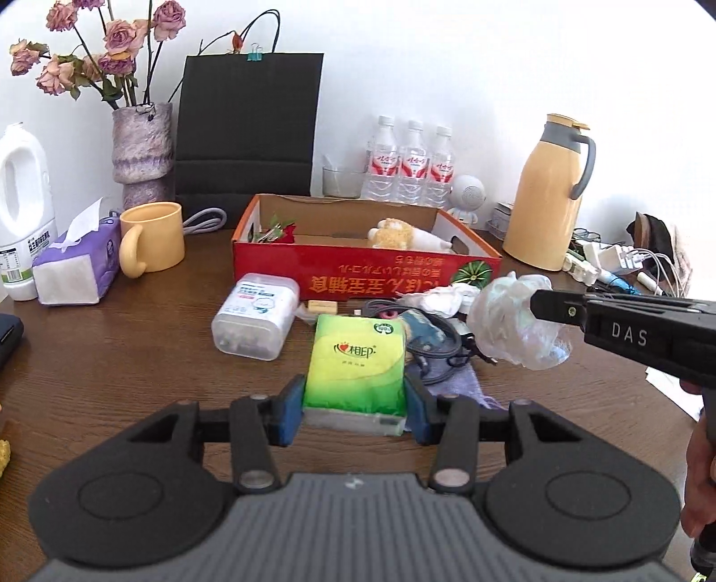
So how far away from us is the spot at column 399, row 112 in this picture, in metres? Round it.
About 0.62 m.

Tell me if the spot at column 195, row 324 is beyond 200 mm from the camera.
yes

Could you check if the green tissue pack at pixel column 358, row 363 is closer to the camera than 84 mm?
no

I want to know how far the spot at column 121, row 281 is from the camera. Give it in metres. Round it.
Somewhere near 0.37 m.

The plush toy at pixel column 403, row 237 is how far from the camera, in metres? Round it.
That's 0.48 m.

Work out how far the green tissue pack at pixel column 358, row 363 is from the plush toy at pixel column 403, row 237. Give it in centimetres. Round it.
They're about 36 cm apart.

